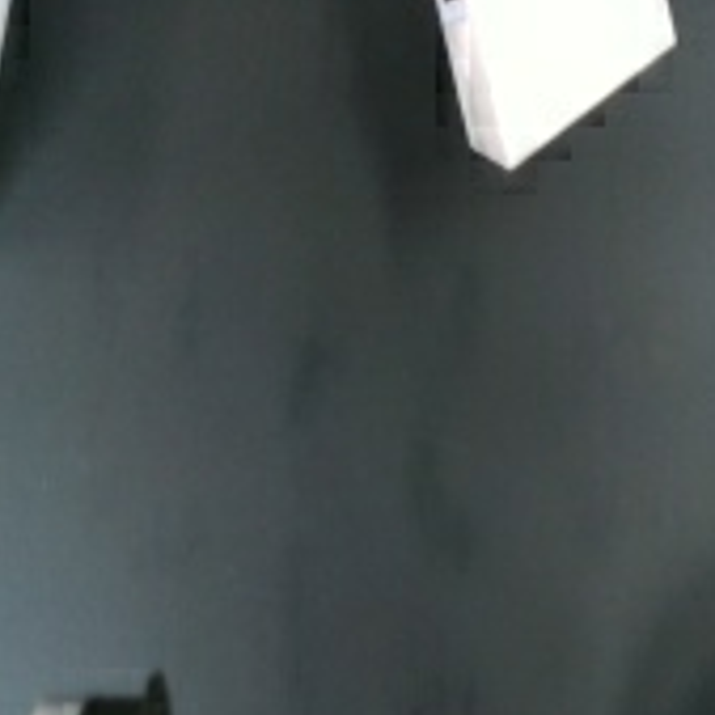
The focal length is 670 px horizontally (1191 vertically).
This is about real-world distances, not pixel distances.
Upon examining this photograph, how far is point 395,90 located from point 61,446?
0.308 ft

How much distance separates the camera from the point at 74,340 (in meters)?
0.167

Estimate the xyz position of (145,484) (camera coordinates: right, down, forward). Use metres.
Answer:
(-0.051, 0.017, 0.166)

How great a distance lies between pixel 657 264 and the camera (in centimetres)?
16.0

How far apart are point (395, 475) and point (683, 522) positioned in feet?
0.234

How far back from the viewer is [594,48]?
0.422 feet

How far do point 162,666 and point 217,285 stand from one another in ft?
0.176

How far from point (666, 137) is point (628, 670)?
0.075m

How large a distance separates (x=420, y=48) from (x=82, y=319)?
0.090 metres

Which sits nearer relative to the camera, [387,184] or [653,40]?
[653,40]

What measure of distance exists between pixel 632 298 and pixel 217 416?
0.338 ft

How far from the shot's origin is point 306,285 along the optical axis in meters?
0.164

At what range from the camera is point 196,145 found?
0.166 meters

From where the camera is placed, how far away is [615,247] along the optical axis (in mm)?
161

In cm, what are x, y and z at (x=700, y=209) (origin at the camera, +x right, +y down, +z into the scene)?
(8.4, -2.1, 16.0)

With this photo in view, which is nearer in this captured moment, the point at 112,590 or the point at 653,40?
the point at 653,40

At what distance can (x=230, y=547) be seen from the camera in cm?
16.5

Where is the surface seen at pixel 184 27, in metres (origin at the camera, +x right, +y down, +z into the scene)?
(-0.041, -0.045, 0.166)

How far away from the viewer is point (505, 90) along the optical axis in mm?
130

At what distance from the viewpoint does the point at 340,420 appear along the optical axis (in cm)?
16.4

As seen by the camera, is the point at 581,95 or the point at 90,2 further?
the point at 90,2
